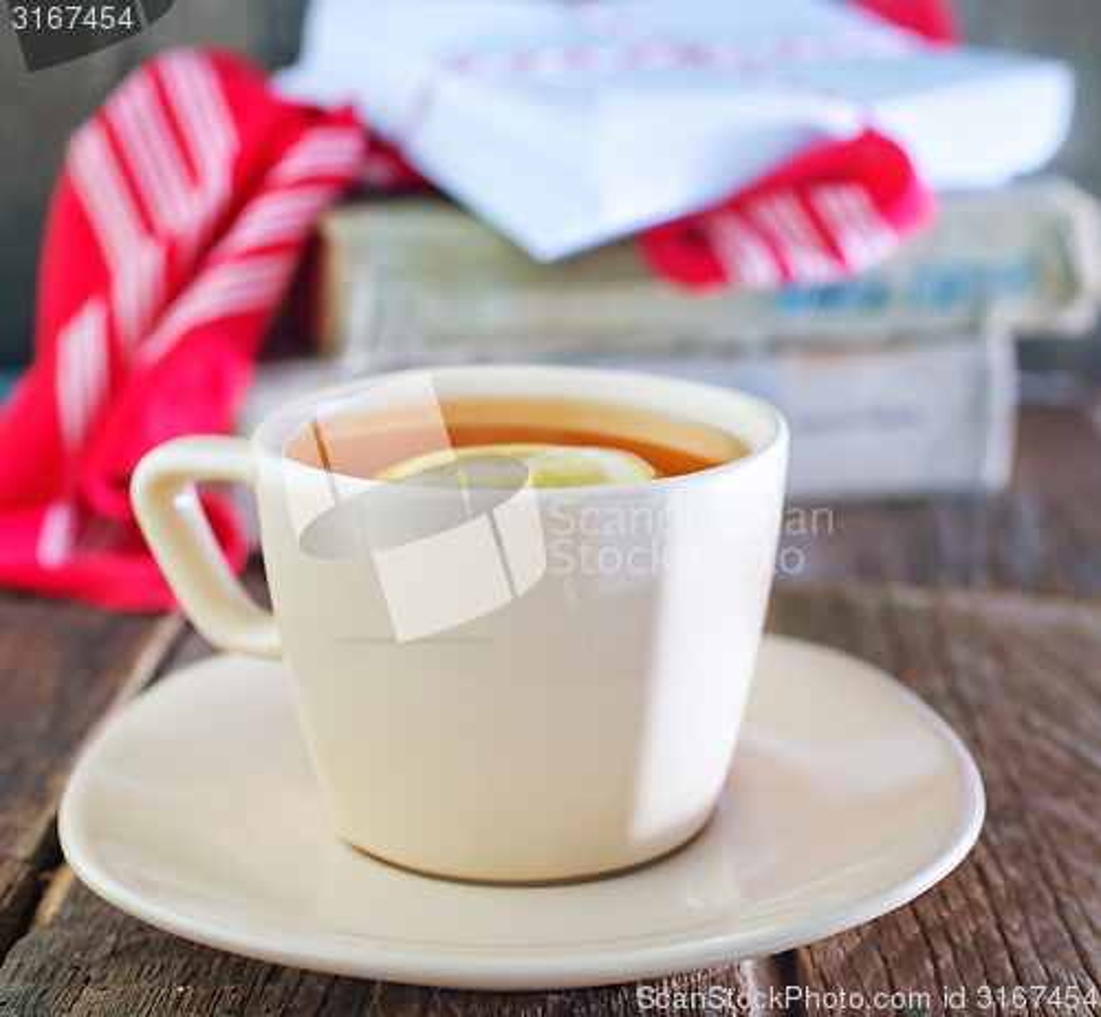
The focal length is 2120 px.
What's the z-distance of the white ceramic cup from the camera? Tell me briefly.
=> About 33.1 centimetres from the camera.
Which lies at the greater depth: the white saucer or the cup rim near (571, 377)? Tell me briefly.
=> The cup rim.
Is the separation between the lemon slice and the camera under 27 centimetres? (yes/no)
=> no
What is the distance between the white saucer near (338, 908) and the lemon slice near (520, 467), measured point to point? Tell me briefly.
=> Around 7.7 centimetres.
In this picture, how far from the camera is the surface at (622, 390)? Tell me briefly.
=> That's 38.8 centimetres.
I want to know how far the white ceramic cup near (498, 626) is from the cup rim near (571, 377). Tell me briefly.
=> About 7.4 centimetres apart.
What's the range from the camera to the surface at (749, 745)? Tell me briefly.
=> Estimated at 39.4 centimetres.
What distance separates the surface at (432, 417) from the surface at (749, 745)? Tell me briefly.
=> Approximately 8.5 centimetres.
